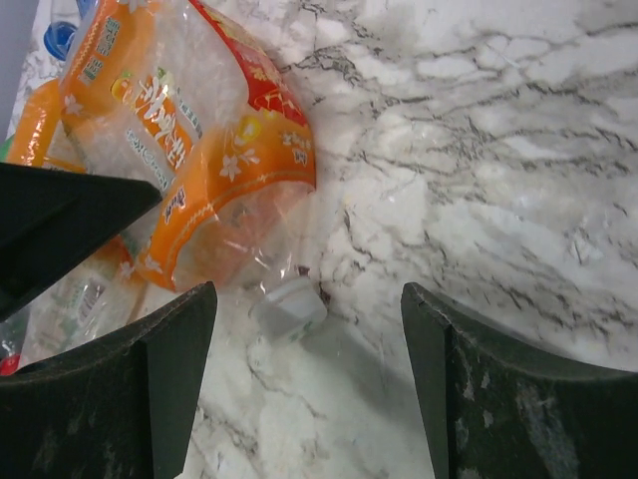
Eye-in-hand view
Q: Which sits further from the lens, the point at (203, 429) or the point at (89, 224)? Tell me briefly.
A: The farther one is the point at (203, 429).
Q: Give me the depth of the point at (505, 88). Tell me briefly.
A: Close to 0.142 m.
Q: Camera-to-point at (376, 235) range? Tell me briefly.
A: Depth: 0.169 m.
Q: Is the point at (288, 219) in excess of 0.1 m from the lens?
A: Yes
